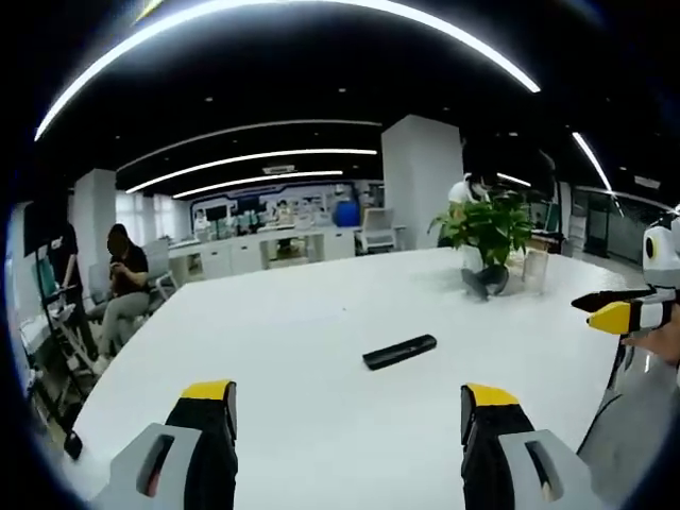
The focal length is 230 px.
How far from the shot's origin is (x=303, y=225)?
10.131 ft

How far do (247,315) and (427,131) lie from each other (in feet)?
10.158

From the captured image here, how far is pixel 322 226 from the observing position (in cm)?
310.1

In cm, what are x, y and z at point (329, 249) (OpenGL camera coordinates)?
(-25.1, 29.4, -276.0)

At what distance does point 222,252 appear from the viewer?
7.555 feet

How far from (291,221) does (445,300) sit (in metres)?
3.346

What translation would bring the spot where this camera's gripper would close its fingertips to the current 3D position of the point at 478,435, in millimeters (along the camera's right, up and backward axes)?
(49, -8, 69)

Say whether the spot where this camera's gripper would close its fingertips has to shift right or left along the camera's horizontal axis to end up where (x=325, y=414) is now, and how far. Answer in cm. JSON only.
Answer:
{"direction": "left", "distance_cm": 3.2}

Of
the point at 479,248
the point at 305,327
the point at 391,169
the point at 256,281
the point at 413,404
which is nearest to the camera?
the point at 413,404

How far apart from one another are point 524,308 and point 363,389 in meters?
0.499

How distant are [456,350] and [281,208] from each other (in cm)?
415.7

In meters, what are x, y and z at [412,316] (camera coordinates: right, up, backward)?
(0.154, -0.106, -0.533)

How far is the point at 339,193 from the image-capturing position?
423.3cm

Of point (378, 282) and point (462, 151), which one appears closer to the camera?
point (378, 282)

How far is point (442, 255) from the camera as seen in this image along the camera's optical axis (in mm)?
1112

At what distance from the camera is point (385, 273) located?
877 mm

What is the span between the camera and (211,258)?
89.41 inches

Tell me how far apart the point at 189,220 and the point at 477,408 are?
526.3 centimetres

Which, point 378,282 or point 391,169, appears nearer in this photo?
point 378,282

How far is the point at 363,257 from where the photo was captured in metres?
1.148

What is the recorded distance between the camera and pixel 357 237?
2850mm

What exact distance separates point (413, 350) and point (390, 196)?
3310 mm

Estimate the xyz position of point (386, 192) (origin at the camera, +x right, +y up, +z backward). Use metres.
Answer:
(0.588, 1.311, -3.486)

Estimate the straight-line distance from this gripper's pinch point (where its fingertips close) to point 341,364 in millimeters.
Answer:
276

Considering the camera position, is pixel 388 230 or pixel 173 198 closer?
pixel 388 230

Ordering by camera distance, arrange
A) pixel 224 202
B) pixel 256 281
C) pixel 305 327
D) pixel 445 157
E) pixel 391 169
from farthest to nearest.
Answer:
1. pixel 224 202
2. pixel 391 169
3. pixel 445 157
4. pixel 256 281
5. pixel 305 327

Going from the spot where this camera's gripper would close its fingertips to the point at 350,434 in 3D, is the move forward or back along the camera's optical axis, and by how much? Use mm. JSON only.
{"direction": "forward", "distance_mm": 110}
